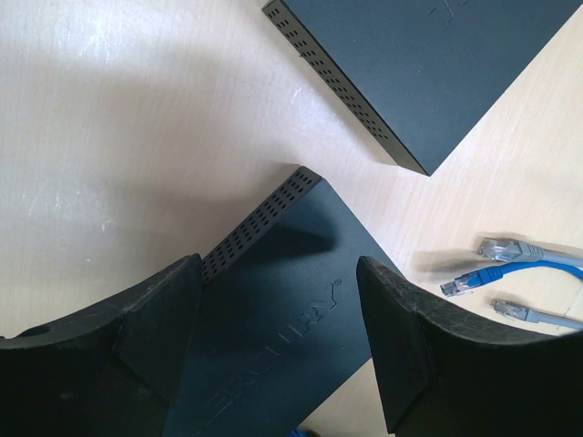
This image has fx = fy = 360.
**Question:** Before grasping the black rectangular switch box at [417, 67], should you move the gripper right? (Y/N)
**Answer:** Y

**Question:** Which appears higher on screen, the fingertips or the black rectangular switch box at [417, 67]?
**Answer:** the black rectangular switch box at [417, 67]

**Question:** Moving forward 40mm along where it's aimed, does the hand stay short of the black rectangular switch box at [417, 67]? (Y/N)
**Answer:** Y

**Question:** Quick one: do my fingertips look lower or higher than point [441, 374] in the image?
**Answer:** higher

